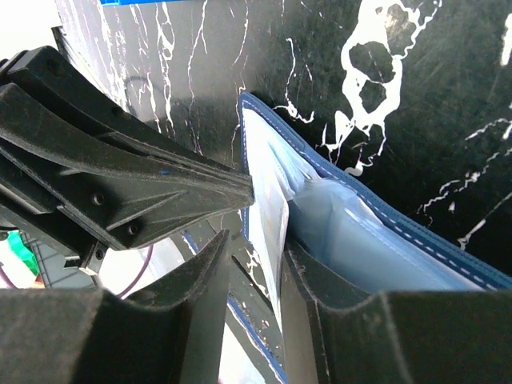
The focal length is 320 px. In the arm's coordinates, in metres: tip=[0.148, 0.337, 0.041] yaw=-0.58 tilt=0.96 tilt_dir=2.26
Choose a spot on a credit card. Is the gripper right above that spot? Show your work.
Credit card: pixel (272, 233)
Where the gripper would land: (268, 229)
Gap right in the picture ≈ 0.005 m
Gap up in the picture ≈ 0.001 m
Picture right, in the arm's axes = (cos(yaw), sin(yaw)) = (cos(-0.58), sin(-0.58)) = (0.836, -0.548)
Picture up, in the arm's axes = (-sin(yaw), cos(yaw)) = (0.548, 0.836)
Move = gap right * picture right + gap up * picture up = 0.005 * (0.836, -0.548) + 0.001 * (0.548, 0.836) = (0.005, -0.002) m
Goal = tip + move = (0.148, 0.337) + (0.005, -0.002) = (0.153, 0.335) m
Length of the move = sqrt(0.005^2 + (-0.002)^2) = 0.005 m
Lined up (within 0.02 m)? 0.005 < 0.02, so yes
